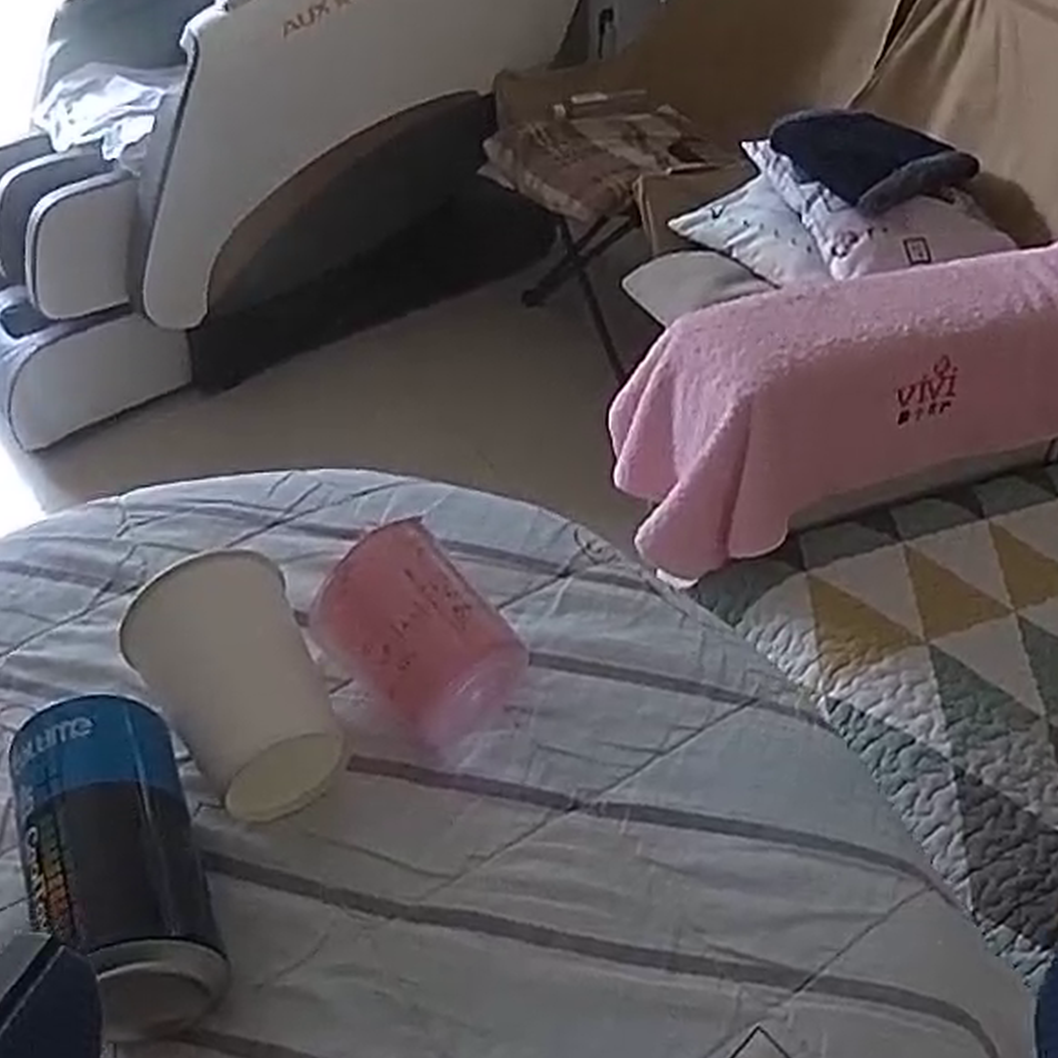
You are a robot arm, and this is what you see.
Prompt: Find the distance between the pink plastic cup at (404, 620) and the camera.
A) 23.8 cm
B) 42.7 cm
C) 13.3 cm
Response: B

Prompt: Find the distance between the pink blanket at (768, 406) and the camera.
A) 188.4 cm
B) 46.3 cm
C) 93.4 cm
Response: C

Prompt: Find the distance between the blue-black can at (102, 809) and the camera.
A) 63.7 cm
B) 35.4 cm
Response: B

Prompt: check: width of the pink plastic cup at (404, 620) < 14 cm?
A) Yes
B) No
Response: A

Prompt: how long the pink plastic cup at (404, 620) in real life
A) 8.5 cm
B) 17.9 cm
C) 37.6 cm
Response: A

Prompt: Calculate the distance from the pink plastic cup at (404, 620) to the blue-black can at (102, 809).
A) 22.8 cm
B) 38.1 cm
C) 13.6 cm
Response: C

